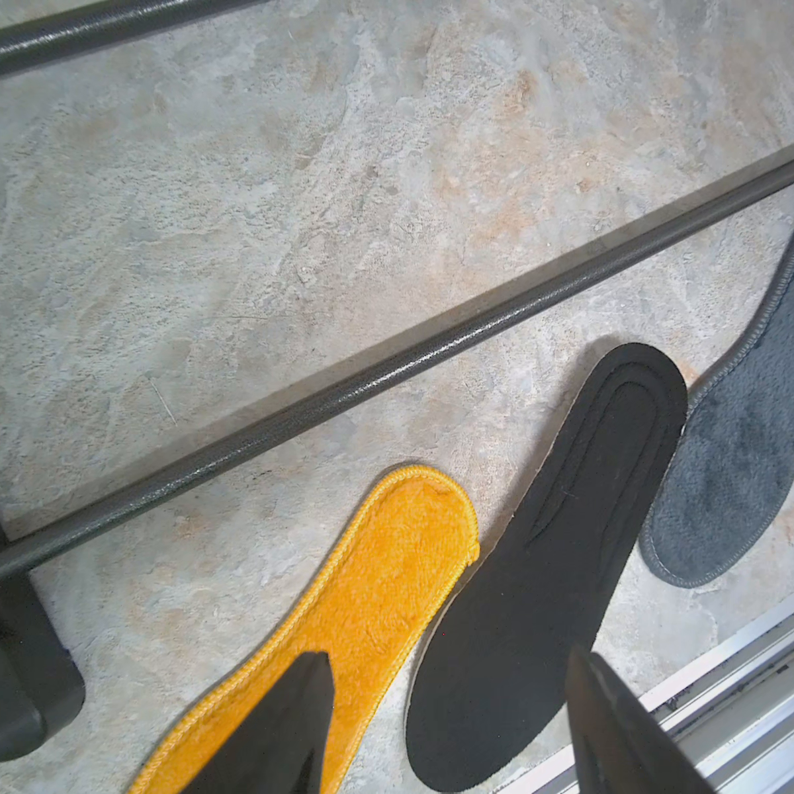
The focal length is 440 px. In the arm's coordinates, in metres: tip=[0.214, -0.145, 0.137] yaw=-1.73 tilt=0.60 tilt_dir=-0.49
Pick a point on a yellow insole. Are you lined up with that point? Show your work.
Yellow insole: pixel (384, 584)
Where the gripper would land if lowered vertically: (396, 552)
Offset right in the image ≈ -0.006 m
Offset up in the image ≈ -0.014 m
Image right, in the arm's axes = (cos(yaw), sin(yaw)) = (cos(-1.73), sin(-1.73)) = (-0.159, -0.987)
Image up, in the arm's axes = (-sin(yaw), cos(yaw)) = (0.987, -0.159)
Move = offset right × image right + offset up × image up = -0.006 × (-0.159, -0.987) + (-0.014) × (0.987, -0.159) = (-0.013, 0.008) m
Goal = tip + move = (0.214, -0.145) + (-0.013, 0.008) = (0.201, -0.137) m
Length of the move = √((-0.013)² + 0.008²) = 0.015 m
Lined up (within 0.02 m)? 0.015 < 0.02, so yes
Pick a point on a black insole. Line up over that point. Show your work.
Black insole: pixel (554, 550)
Where the gripper would land if lowered vertically: (396, 552)
Offset right in the image ≈ 0.082 m
Offset up in the image ≈ -0.003 m
Image right, in the arm's axes = (cos(yaw), sin(yaw)) = (cos(-1.73), sin(-1.73)) = (-0.159, -0.987)
Image up, in the arm's axes = (-sin(yaw), cos(yaw)) = (0.987, -0.159)
Move = offset right × image right + offset up × image up = 0.082 × (-0.159, -0.987) + (-0.003) × (0.987, -0.159) = (-0.016, -0.080) m
Goal = tip + move = (0.214, -0.145) + (-0.016, -0.080) = (0.198, -0.225) m
Length of the move = √((-0.016)² + (-0.080)²) = 0.082 m
Lined up before moving (within 0.02 m)? 0.082 ≥ 0.02, so no
